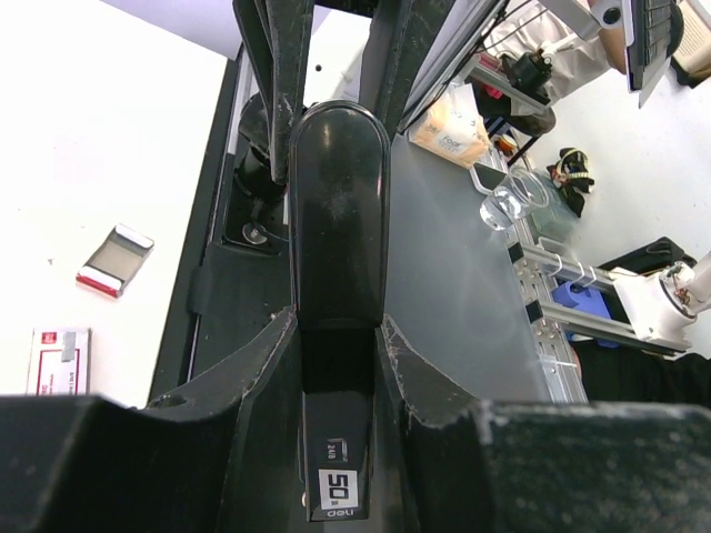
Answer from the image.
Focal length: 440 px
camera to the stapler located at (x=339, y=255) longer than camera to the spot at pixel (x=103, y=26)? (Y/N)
N
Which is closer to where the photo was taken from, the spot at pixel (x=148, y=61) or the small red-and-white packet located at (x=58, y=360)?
The small red-and-white packet located at (x=58, y=360)
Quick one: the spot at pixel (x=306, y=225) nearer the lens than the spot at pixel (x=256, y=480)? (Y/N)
N
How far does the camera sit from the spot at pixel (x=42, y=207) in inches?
Approx. 16.2 inches
